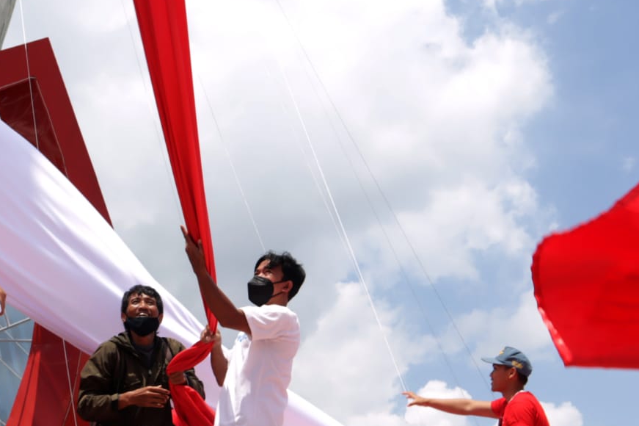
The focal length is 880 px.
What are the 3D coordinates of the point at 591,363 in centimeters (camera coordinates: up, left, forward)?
(-49, -87, 289)

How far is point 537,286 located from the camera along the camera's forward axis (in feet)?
9.40

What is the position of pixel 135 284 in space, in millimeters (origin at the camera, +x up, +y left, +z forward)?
(-501, 1293, 6084)

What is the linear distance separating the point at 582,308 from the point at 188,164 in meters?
2.75

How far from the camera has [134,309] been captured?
4.74 m

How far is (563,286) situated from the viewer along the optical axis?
2.87 metres

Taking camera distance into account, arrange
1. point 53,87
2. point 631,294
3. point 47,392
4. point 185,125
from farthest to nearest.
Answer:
point 53,87 > point 47,392 > point 185,125 > point 631,294

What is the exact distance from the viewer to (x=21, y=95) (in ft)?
45.1

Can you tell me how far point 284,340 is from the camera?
4085mm

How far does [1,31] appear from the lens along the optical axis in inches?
792

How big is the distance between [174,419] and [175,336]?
37.7 inches

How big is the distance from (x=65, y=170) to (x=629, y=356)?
11.6 meters

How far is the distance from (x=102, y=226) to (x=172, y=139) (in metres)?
1.56

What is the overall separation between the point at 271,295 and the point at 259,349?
0.30 meters

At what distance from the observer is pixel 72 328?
599 centimetres

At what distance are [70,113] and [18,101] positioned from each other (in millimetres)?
831

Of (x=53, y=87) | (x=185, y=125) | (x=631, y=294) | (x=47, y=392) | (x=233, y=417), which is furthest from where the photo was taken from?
(x=53, y=87)

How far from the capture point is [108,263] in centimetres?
609

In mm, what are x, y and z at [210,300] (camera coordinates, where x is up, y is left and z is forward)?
(-383, 479, 3813)

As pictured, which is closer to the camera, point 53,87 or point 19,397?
point 19,397

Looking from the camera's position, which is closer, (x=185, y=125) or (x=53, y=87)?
(x=185, y=125)

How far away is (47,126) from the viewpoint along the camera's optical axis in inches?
542
